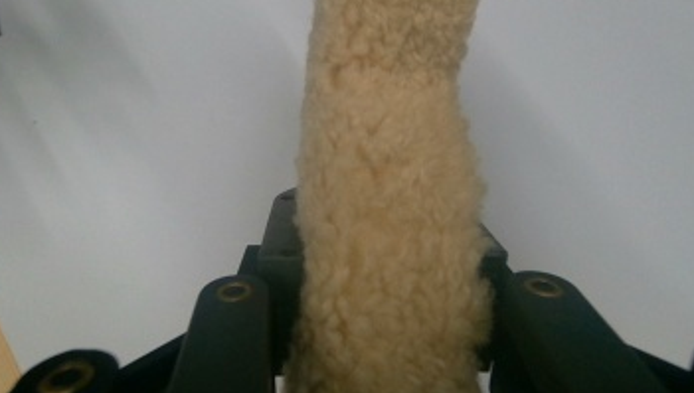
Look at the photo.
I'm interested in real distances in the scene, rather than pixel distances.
[INFO] spatial distance the spot at (204, 190) to the spot at (147, 297): 6.7 centimeters
[INFO] spatial distance the spot at (105, 202) to the spot at (34, 26): 12.8 centimeters
[INFO] spatial distance the spot at (637, 18) to the spot at (394, 196): 29.7 centimeters
[INFO] foreground pick, the spot at (394, 196) vs the spot at (147, 297): The spot at (394, 196)
[INFO] far object the spot at (105, 202) vs the spot at (637, 18): The spot at (637, 18)
[INFO] the spot at (204, 190) behind the spot at (467, 265) (depth): 16.7 centimeters
